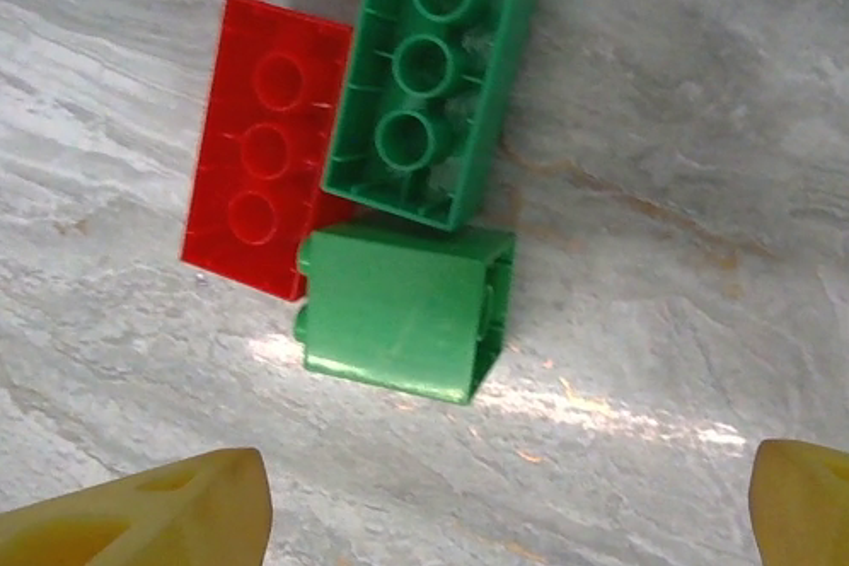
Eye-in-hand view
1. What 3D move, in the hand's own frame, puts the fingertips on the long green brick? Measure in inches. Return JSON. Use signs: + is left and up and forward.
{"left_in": 1, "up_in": 2, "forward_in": 3}
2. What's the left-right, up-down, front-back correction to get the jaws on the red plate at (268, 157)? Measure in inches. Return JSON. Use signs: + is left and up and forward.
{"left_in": 2, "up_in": 1, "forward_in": 3}
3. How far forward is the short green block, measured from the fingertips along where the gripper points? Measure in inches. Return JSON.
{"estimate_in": 2}
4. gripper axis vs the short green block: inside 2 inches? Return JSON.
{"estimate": true}
